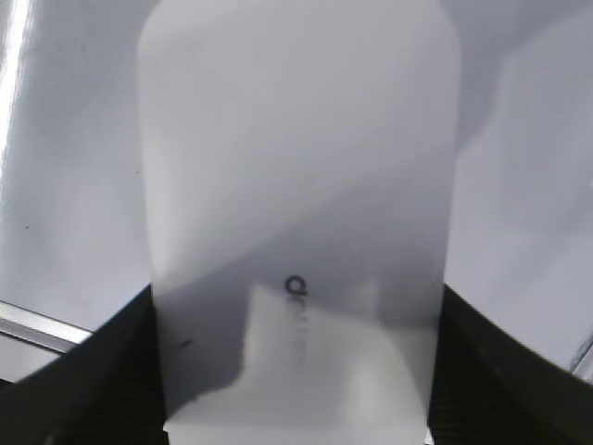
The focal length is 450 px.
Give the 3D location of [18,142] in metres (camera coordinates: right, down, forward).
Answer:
(-0.128, -0.029, 0.210)

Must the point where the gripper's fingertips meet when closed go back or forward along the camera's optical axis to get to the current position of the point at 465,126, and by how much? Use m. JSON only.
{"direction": "forward", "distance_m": 0.077}

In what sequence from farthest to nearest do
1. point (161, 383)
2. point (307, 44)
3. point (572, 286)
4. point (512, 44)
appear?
point (572, 286) > point (512, 44) > point (161, 383) > point (307, 44)

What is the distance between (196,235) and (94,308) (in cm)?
17.8

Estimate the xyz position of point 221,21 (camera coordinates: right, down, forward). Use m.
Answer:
(-0.013, -0.032, 0.080)

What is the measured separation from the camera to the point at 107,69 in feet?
0.64

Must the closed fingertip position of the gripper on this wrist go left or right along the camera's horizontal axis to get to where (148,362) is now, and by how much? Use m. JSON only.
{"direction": "left", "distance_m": 0.029}

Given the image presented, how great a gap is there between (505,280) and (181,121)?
0.19 metres

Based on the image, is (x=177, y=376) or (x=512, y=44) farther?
(x=512, y=44)

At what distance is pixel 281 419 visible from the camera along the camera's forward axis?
0.10 meters

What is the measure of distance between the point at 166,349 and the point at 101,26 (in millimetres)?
150

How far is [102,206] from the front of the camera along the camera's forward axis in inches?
8.57

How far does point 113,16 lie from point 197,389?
159mm

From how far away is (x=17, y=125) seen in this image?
8.14 inches

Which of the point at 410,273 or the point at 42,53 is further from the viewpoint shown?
the point at 42,53

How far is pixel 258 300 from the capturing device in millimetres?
92

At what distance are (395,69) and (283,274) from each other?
0.04 meters

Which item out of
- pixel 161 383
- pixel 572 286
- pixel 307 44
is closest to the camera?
pixel 307 44

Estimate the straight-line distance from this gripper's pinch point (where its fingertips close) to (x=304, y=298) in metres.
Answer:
0.03

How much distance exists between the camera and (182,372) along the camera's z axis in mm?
98

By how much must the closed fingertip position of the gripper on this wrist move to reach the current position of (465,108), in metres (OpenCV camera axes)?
(0.072, -0.067, 0.074)

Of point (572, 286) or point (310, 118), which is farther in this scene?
point (572, 286)

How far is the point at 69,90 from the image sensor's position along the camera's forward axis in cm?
20.0

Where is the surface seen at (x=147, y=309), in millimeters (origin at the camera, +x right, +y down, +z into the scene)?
(-32, 22, 97)

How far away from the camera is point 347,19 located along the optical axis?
3.11 inches

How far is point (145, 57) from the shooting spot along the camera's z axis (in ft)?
0.27

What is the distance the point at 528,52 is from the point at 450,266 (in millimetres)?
100
